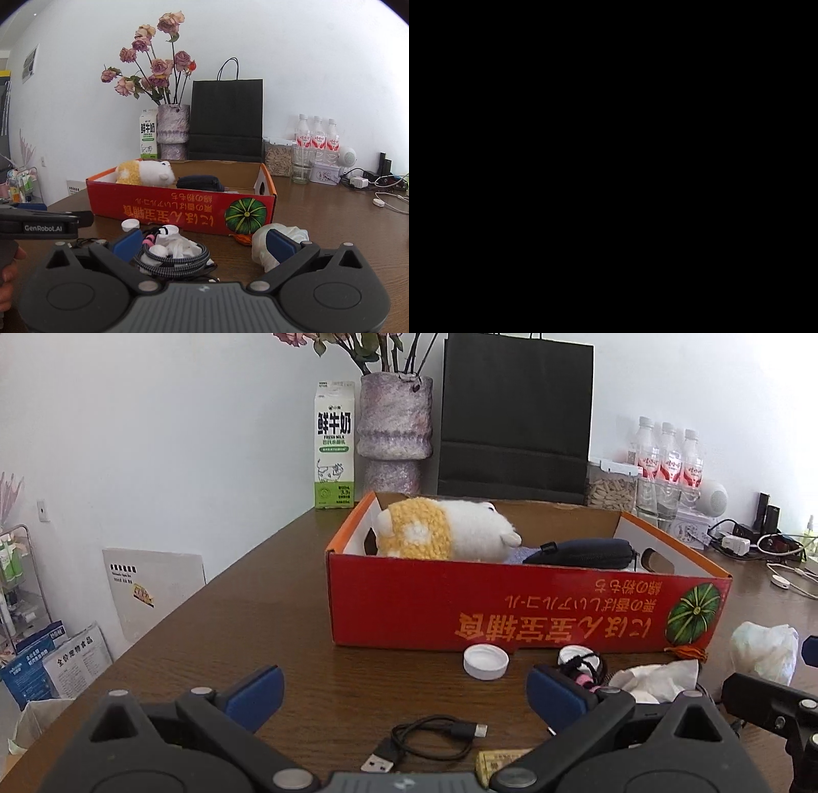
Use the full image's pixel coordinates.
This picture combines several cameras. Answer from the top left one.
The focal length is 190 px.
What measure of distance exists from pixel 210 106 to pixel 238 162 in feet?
0.894

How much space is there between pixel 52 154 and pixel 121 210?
1308 mm

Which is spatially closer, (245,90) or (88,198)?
(88,198)

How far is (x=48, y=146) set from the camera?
1086 mm

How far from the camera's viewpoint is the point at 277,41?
55.7 centimetres

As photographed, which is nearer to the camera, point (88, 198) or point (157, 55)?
point (88, 198)

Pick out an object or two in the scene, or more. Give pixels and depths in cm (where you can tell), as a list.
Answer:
- red cardboard box (179, 207): 27.7 cm
- coiled braided black-and-white cable (171, 261)

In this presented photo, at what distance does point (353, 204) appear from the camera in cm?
37.8

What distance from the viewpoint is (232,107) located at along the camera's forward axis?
1.965 ft

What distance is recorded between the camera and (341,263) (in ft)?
0.214

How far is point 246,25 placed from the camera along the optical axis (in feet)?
1.853

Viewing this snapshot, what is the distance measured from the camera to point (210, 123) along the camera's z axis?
63.4cm

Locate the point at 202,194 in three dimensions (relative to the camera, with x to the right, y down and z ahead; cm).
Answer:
(-0.4, 1.4, 26.2)

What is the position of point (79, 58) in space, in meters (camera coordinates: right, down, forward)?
(-0.798, -0.804, 0.805)

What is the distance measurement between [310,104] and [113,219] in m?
0.741

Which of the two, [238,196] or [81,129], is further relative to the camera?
[81,129]

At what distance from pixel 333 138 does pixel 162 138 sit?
652 millimetres

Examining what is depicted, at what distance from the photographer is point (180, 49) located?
0.669 meters
